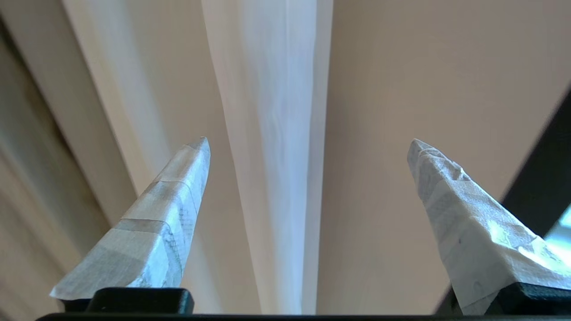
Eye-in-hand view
> Is the spot at pixel column 519, row 157 in excess of 500 mm from the lens?
no
> Of the spot at pixel column 479, row 168 and the spot at pixel column 510, row 42, which one is farther from the camera?
the spot at pixel column 479, row 168
> From the camera, how far is the spot at pixel column 467, row 72?
354 mm
> depth of the spot at pixel column 476, row 61
344 mm
> Tell me the distance between the camera and the spot at pixel column 481, row 85.
356 mm
> please estimate depth for the spot at pixel column 511, row 202
405 mm
